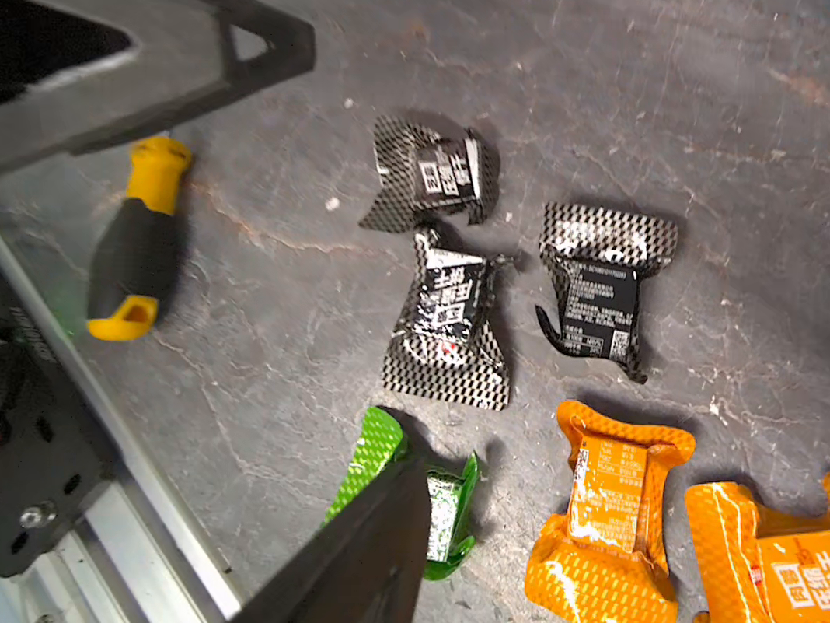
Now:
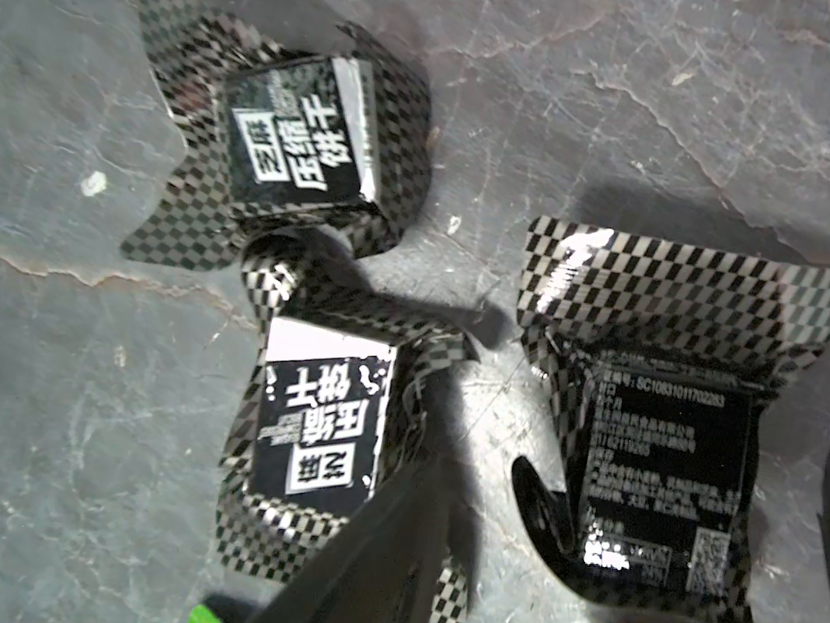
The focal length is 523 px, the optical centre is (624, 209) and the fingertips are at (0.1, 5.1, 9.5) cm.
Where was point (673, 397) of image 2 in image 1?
[604, 274]
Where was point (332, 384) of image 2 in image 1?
[456, 276]
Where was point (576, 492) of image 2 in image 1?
[561, 316]
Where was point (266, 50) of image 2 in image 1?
[434, 137]
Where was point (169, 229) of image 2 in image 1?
[378, 218]
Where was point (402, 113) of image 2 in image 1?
[490, 164]
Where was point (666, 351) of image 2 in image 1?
[602, 260]
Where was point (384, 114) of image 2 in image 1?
[484, 164]
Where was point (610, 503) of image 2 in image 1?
[576, 320]
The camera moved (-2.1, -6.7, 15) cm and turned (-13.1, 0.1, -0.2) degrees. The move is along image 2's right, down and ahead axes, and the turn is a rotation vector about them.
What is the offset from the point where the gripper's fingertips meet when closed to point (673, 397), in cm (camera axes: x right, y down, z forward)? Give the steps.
In image 1: (604, 274)
Lens distortion: small
With the camera's turn undone = (604, 274) rotated by (13.1, -0.1, 0.2) degrees = (603, 154)
Parallax in y = 154 - 397 = -243 px
Pixels from centre = 154 - 209 = -55 px
Depth = (focal length × move down - pixels from centre × move ahead) / parallax = (523 × (-6.7) - (-55) × 15) / (-243) = (-3504.1 - (-825)) / (-243) = -2679.1 / (-243) = 11.0 cm
Right of the camera ≈ 1.0 cm
Down from the camera ≈ 3.7 cm
From the fingertips = (right, down, depth) - fingertips = (1.0, 3.7, 11.0) - (0.1, 5.1, 9.5) = (0.9, -1.4, 1.5) cm
Between the fingers? no
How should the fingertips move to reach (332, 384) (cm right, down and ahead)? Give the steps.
In image 1: (456, 276)
Lens distortion: small
With the camera's turn undone = (456, 276) rotated by (13.1, -0.1, 0.2) degrees = (455, 155)
Parallax in y = 155 - 384 = -229 px
Pixels from centre = 155 - 209 = -54 px
Depth = (focal length × move down - pixels from centre × move ahead) / parallax = (523 × (-6.7) - (-54) × 15) / (-229) = (-3504.1 - (-810)) / (-229) = -2694.1 / (-229) = 11.8 cm
Right of the camera ≈ -6.6 cm
Down from the camera ≈ 3.7 cm
From the fingertips = (right, down, depth) - fingertips = (-6.6, 3.7, 11.8) - (0.1, 5.1, 9.5) = (-6.7, -1.4, 2.3) cm
Between the fingers? no
